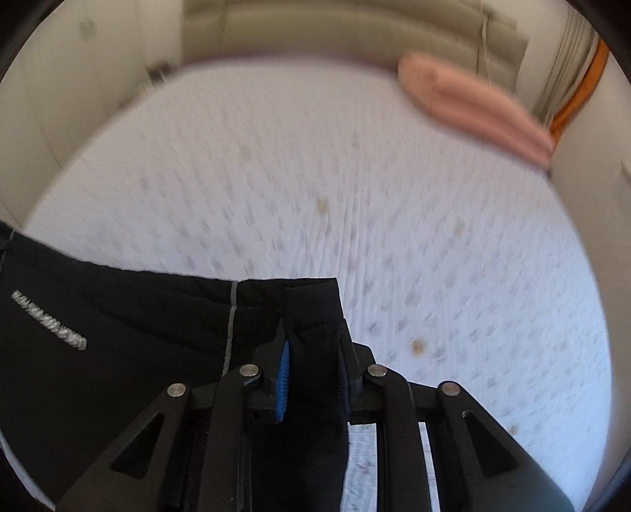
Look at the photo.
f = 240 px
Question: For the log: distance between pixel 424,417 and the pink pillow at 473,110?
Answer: 104.2 centimeters

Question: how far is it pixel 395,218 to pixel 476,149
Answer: 58.6 centimeters

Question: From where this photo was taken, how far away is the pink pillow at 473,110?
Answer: 65.9 centimeters

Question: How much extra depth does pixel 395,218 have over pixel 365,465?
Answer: 21.3 centimeters

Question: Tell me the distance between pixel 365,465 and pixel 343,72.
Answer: 140.3 centimeters

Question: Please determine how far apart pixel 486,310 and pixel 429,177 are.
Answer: 32.9 centimeters

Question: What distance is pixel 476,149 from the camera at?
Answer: 66.1 centimeters

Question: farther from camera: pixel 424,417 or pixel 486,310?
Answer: pixel 486,310

